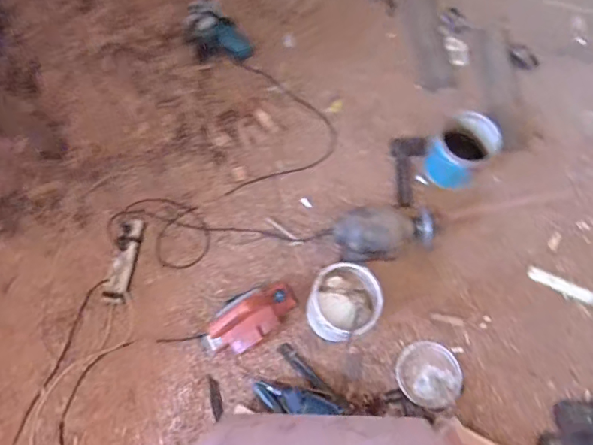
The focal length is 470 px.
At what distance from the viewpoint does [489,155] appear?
1520mm

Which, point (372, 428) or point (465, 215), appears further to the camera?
point (465, 215)

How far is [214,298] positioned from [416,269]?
0.656m

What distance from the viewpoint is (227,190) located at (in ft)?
5.265

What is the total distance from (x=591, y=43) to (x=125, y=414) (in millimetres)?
2287

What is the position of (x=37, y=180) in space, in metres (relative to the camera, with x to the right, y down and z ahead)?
(-0.891, -0.144, 1.652)

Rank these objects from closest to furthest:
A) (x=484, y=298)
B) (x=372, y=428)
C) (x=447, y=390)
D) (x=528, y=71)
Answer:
(x=372, y=428), (x=447, y=390), (x=484, y=298), (x=528, y=71)

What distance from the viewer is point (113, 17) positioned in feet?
5.700

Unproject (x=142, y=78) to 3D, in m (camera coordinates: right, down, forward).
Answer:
(-0.564, -0.528, 1.745)

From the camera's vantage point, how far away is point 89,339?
1417 millimetres

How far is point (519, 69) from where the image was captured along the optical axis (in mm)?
1915

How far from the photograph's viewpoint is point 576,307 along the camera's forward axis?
1.491m

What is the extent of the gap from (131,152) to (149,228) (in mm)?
333

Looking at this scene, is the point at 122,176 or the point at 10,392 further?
the point at 122,176

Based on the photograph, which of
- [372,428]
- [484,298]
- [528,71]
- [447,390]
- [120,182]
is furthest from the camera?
[528,71]

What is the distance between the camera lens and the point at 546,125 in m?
1.733

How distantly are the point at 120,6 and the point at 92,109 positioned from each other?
1.320 feet

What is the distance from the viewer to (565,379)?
140.2 cm

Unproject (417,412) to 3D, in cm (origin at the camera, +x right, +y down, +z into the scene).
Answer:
(34.3, 53.6, 131.1)

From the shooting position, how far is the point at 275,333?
4.439 ft

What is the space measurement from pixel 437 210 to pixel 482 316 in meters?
0.373

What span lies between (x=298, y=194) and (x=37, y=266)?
887mm

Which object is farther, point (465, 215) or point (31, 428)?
point (465, 215)
